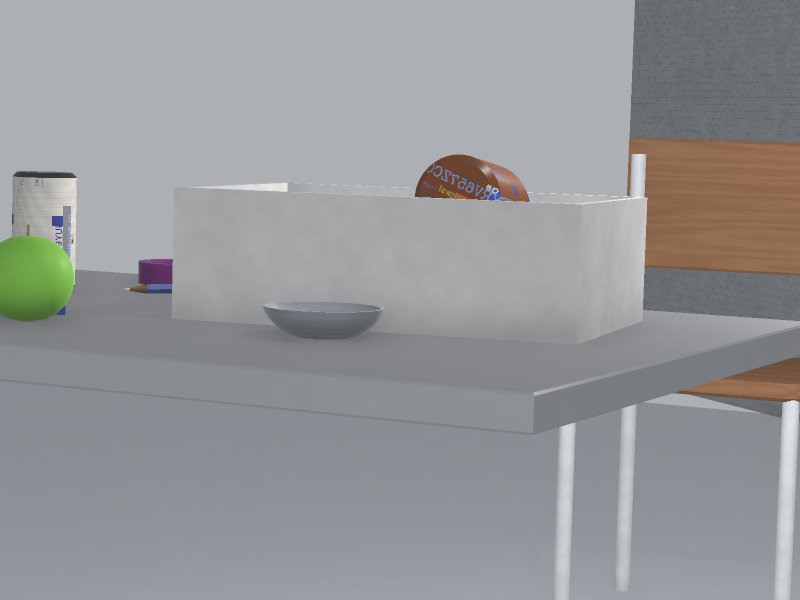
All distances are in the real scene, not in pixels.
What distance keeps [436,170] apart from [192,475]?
10.631ft

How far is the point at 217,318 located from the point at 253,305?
3.8 cm

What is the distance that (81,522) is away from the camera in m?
4.439

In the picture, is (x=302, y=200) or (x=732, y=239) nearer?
(x=302, y=200)

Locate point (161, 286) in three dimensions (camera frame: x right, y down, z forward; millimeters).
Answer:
(-247, -14, 2170)

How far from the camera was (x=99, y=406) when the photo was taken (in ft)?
20.383

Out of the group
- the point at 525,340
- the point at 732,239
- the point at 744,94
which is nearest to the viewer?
the point at 525,340

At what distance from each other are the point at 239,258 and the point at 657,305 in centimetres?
532.8

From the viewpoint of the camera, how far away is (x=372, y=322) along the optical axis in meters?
1.770

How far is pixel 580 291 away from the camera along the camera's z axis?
1.792 m

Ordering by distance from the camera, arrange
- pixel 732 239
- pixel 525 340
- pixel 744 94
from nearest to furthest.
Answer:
pixel 525 340 < pixel 732 239 < pixel 744 94

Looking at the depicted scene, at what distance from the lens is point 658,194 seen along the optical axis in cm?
387.1

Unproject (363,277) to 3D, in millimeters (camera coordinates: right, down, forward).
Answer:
(-32, -20, 1848)

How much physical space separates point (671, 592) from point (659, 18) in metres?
3.514

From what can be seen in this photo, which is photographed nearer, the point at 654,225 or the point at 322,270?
the point at 322,270

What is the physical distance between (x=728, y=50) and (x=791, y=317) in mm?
921

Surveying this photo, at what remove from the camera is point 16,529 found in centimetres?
434.4

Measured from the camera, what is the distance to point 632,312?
78.35 inches

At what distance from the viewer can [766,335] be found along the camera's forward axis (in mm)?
1940

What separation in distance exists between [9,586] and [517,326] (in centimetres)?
223.0

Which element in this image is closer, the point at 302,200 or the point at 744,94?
the point at 302,200

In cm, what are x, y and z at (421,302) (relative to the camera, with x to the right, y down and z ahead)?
(1.9, 0.2, 183.2)

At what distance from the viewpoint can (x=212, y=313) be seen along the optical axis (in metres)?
1.898
